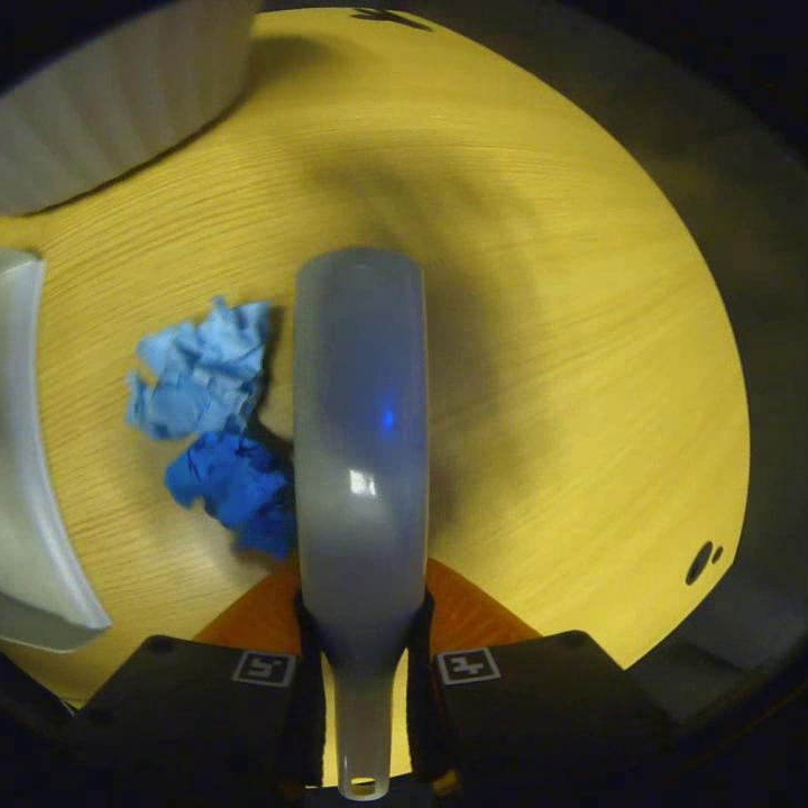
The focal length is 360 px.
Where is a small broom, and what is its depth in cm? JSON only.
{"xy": [361, 427], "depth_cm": 8.5}
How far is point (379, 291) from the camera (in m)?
0.084
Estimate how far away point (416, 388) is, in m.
0.089
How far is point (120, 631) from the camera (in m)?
0.125
